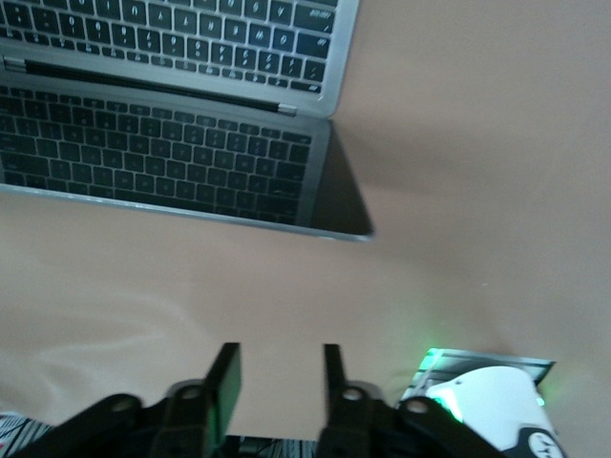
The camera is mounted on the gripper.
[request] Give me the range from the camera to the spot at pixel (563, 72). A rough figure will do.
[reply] Approximately 32 centimetres.
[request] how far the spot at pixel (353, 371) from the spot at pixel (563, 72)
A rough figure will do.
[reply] My estimate is 43 centimetres.
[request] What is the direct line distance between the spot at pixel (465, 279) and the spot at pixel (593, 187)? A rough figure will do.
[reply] About 16 centimetres.
